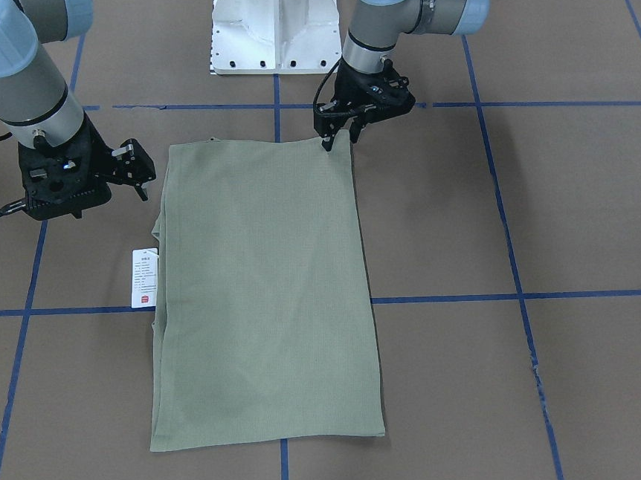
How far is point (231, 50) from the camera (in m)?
1.035
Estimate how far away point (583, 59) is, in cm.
108.5
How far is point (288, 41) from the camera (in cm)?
103.4
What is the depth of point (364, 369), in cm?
78.0
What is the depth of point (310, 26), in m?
1.060
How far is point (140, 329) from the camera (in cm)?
80.9
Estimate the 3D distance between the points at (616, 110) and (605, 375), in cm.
54.2
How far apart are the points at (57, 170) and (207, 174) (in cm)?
38.8
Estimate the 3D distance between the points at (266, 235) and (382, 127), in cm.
31.7
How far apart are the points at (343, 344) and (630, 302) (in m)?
0.496
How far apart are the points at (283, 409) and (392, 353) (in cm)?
19.0
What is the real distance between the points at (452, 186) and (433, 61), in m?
0.300
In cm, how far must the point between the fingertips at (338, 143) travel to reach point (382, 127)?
10.2
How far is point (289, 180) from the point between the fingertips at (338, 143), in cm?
11.8
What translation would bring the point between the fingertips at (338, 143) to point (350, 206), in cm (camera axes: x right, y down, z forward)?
1.8, 12.0, -6.3
